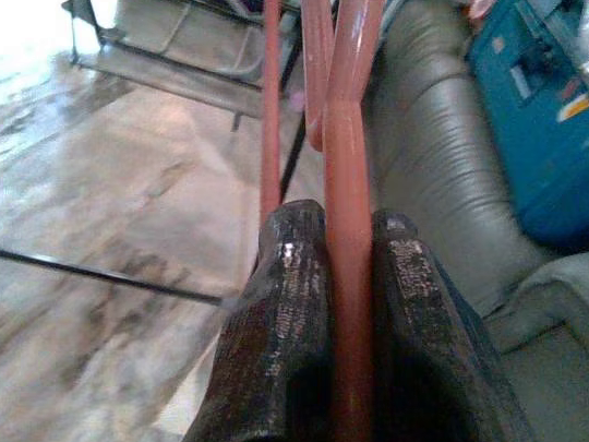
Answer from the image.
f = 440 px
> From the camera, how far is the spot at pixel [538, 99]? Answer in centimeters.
63.9 cm
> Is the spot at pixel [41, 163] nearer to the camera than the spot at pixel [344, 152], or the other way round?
the spot at pixel [344, 152]
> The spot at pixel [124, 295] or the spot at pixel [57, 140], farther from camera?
the spot at pixel [57, 140]
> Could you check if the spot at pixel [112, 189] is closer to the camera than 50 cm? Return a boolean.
false
